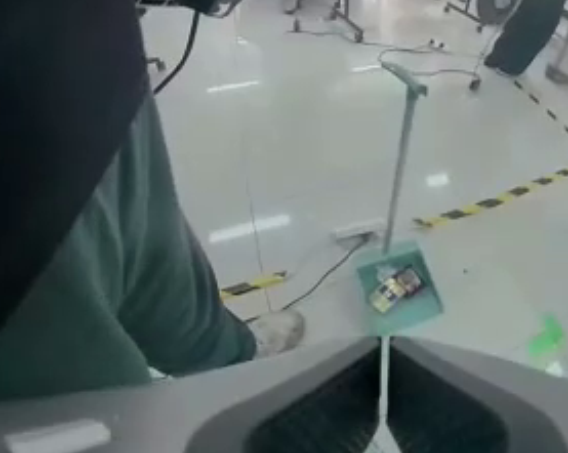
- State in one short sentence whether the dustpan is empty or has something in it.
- The dustpan has something in it.
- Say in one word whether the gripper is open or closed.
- Closed
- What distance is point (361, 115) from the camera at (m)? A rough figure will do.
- 1.4 metres or so.
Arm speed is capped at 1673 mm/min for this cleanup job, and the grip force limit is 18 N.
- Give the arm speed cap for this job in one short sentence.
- The arm speed is capped at 1673 mm/min.
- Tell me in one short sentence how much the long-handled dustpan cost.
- The photo doesn't show what the dustpan cost, so I can't tell.
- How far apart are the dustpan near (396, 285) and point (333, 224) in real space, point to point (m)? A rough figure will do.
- Close to 0.3 metres.
